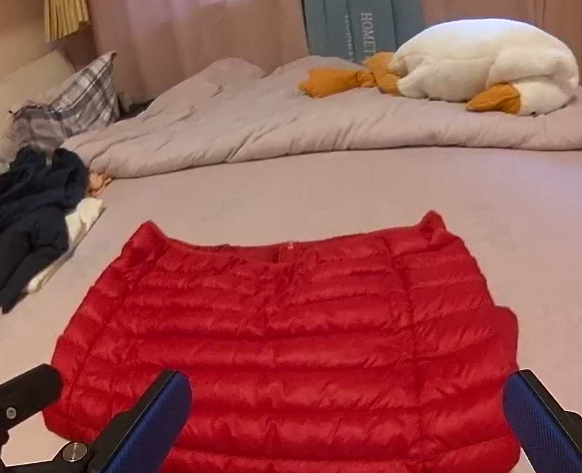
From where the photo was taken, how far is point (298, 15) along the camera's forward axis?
50.76 inches

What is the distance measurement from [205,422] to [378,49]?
1.467 meters

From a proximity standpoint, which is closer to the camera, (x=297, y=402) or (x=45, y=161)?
(x=297, y=402)

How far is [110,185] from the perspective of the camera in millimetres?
968

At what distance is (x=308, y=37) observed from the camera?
1.342 metres

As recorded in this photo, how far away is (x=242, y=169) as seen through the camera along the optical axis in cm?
83.0

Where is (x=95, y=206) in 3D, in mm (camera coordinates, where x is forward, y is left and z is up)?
(792, 464, 77)

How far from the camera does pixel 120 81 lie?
1.571 m

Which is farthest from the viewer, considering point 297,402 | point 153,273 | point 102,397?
point 153,273

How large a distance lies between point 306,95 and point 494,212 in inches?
28.44

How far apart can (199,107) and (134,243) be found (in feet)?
2.936

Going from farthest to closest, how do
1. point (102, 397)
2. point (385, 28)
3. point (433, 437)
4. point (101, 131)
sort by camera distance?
point (385, 28) → point (101, 131) → point (102, 397) → point (433, 437)

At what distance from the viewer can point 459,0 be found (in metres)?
1.101

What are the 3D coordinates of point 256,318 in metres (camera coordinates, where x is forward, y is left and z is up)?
(0.302, 0.029, -0.067)

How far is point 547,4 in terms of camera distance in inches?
38.27

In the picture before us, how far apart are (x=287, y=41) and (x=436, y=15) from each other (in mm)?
595

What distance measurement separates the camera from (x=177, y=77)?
153.7 cm

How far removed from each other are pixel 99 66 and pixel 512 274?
152.6 cm

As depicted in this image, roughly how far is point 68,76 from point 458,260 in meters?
1.805

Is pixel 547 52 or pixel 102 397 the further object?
pixel 547 52

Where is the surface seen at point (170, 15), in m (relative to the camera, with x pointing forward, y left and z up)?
(1.388, 0.567, 0.975)

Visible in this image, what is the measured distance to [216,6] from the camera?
135.1 centimetres

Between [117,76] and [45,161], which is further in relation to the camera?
[117,76]
